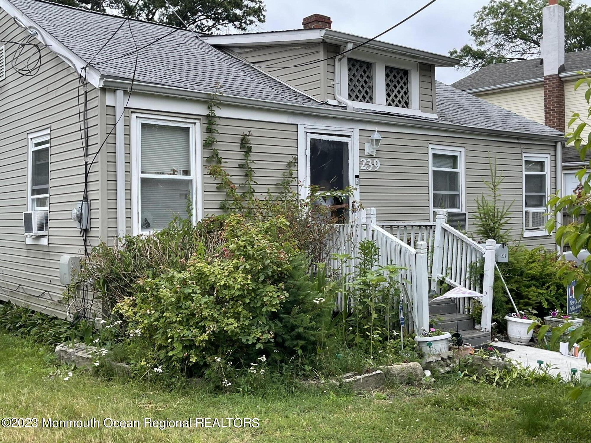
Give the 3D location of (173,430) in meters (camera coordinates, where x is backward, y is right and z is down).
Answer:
(-4.47, -0.93, 1.61)

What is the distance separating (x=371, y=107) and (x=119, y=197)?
5.46 metres

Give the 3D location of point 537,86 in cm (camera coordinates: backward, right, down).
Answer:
(-2188, 909, -510)

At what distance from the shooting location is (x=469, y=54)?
37.7 m

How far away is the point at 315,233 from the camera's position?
25.7ft

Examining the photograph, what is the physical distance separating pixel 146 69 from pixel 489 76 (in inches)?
778

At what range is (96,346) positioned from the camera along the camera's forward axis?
262 inches

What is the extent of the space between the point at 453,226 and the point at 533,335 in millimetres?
3702

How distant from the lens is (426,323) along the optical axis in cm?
675

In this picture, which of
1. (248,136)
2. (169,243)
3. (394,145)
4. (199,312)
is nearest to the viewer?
(199,312)

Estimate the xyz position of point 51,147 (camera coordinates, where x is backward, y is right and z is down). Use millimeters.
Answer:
(-8648, -3628, -1105)

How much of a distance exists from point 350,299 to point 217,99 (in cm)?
348

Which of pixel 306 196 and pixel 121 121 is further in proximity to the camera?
pixel 306 196

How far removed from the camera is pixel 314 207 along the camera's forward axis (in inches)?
341

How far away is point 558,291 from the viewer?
9.01 m

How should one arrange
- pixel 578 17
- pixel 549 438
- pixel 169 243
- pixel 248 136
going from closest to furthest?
1. pixel 549 438
2. pixel 169 243
3. pixel 248 136
4. pixel 578 17

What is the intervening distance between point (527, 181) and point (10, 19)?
37.0 feet

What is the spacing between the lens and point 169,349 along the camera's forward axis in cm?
554

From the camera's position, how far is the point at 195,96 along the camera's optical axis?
819 cm

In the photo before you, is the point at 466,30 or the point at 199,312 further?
the point at 466,30

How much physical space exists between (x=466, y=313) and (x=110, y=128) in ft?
17.9

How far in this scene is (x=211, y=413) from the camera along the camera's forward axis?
4832 mm

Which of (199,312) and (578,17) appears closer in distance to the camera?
(199,312)
